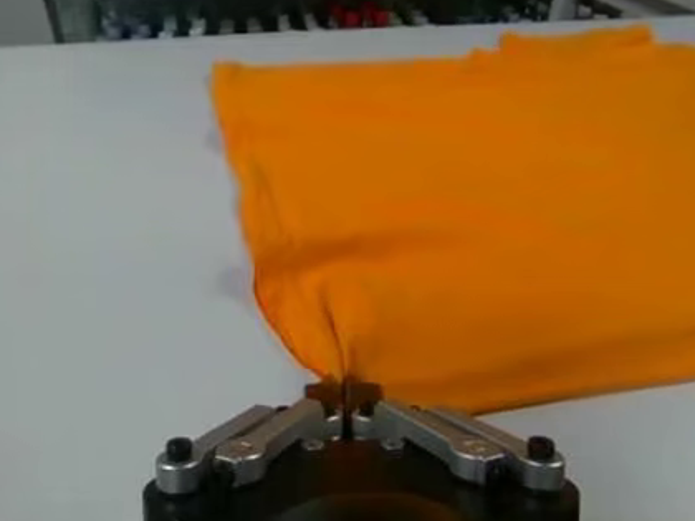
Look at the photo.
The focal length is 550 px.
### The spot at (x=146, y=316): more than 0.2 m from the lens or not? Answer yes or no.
yes

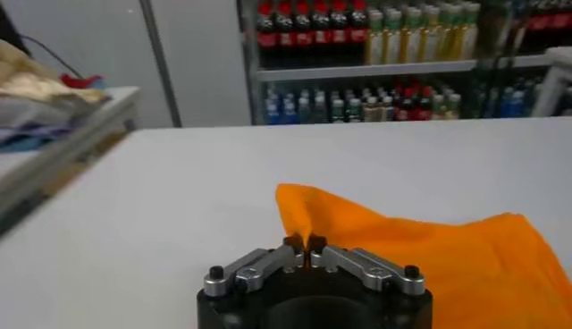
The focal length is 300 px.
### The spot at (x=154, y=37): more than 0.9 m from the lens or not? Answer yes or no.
yes

